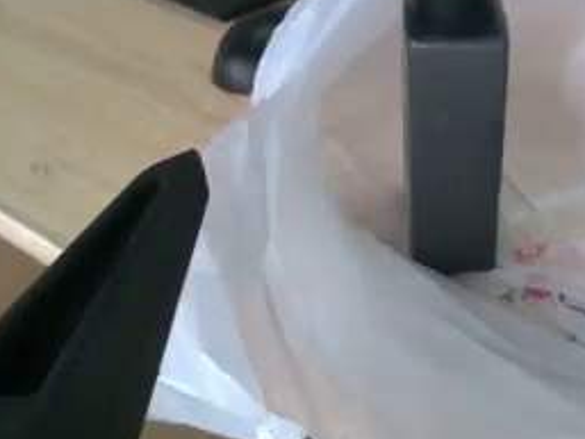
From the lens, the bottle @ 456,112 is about 234 mm away.
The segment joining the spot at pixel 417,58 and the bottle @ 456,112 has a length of 23 mm.
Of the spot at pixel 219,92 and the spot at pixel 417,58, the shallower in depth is the spot at pixel 417,58.
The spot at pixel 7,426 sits 76 mm from the camera.
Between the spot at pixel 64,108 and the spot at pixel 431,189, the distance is 262 mm.
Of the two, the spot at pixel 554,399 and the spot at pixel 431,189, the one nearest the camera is the spot at pixel 554,399.
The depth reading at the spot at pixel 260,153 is 261 mm.
